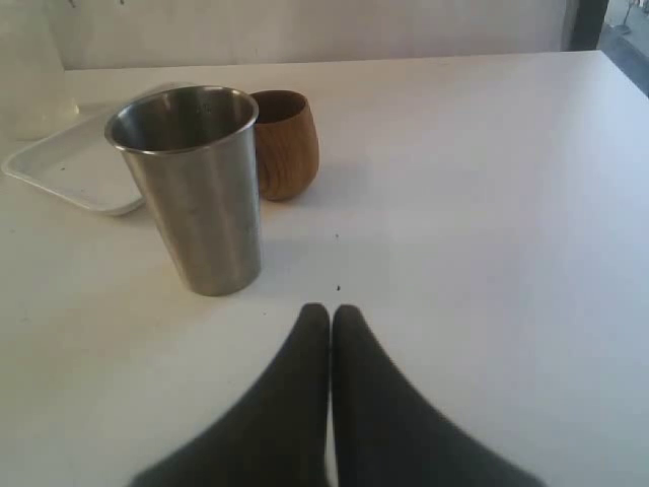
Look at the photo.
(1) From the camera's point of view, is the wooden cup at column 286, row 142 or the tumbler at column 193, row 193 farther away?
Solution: The wooden cup.
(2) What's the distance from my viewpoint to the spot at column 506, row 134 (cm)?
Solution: 50.5 cm.
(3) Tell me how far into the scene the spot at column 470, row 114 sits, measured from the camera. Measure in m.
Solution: 0.551 m.
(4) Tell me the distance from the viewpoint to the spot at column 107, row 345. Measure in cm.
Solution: 31.7 cm.
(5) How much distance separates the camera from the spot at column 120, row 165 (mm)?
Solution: 505 mm.
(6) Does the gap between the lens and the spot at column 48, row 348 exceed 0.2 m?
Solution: Yep.
